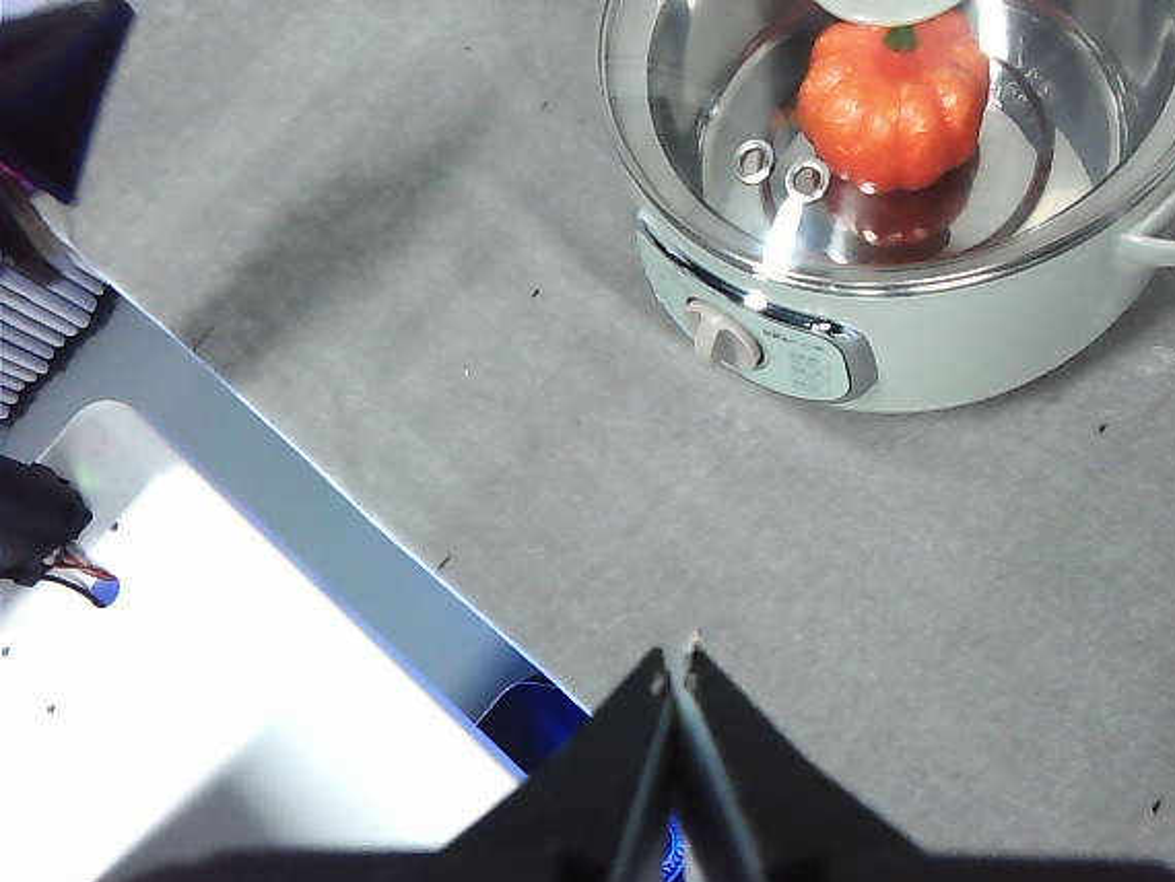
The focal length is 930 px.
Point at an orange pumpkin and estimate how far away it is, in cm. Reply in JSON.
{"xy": [891, 106], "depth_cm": 38.7}
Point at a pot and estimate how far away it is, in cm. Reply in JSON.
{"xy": [928, 310], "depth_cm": 33.8}
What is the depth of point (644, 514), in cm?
47.1
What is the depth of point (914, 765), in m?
0.408
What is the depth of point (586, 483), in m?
0.483
